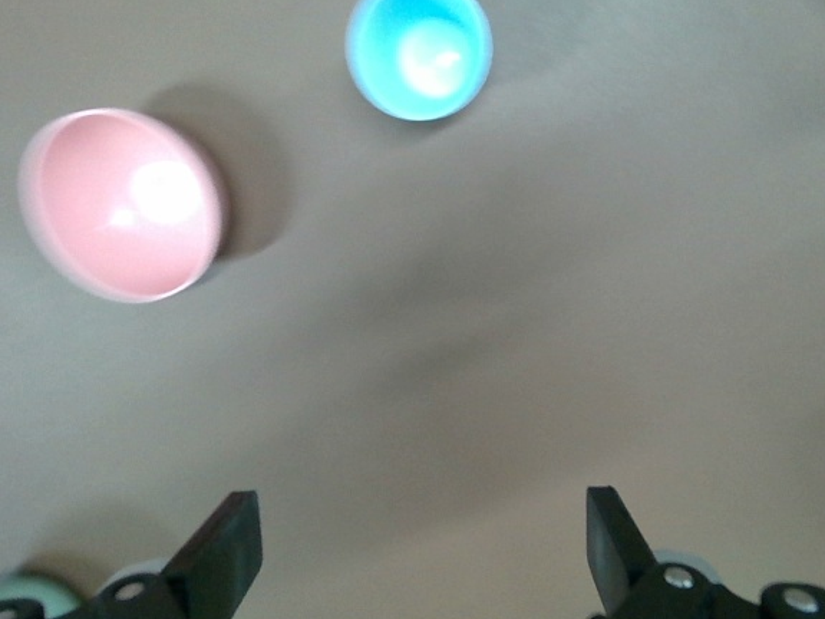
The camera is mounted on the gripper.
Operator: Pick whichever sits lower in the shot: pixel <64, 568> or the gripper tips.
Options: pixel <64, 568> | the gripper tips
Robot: pixel <64, 568>
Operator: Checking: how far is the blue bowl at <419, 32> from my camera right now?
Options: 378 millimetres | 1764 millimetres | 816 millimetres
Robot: 378 millimetres
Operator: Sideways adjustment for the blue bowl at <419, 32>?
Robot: 16 millimetres to the left
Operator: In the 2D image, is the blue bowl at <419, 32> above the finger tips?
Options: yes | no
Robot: yes
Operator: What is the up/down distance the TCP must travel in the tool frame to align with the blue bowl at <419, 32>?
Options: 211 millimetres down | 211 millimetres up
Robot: 211 millimetres up
